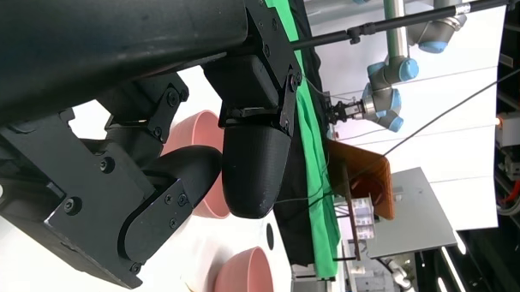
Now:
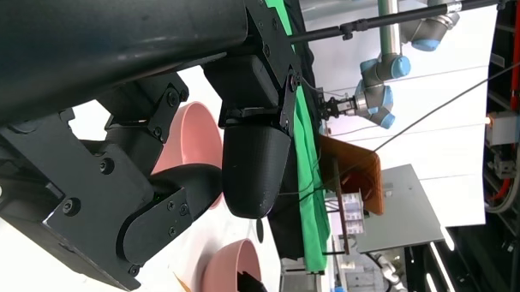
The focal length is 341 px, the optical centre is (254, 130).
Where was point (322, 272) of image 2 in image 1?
[333, 279]
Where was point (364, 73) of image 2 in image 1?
[371, 76]
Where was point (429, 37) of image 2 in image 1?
[436, 39]
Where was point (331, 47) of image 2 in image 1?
[338, 51]
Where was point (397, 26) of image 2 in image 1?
[404, 28]
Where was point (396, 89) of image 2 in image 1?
[404, 92]
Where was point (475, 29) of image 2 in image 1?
[484, 30]
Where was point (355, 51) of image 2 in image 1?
[363, 55]
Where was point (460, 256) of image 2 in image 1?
[472, 260]
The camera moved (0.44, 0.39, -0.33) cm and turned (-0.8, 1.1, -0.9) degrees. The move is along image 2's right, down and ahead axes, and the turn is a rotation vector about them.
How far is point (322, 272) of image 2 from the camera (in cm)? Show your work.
Same point in image 1: (333, 279)
Lens distortion: small
Without the rotation = (333, 279) rotated by (0.8, -1.1, 0.9) degrees = (323, 274)
Parallax in y = 274 - 272 = 2 px, too small to triangulate
Estimated depth ≈ 114.6 cm
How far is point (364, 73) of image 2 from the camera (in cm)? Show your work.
Same point in image 1: (371, 76)
Lens distortion: small
Without the rotation = (371, 76) rotated by (0.8, -1.1, 0.9) degrees = (365, 73)
Parallax in x = 365 - 364 = 1 px, too small to triangulate
Estimated depth ≈ 132.9 cm
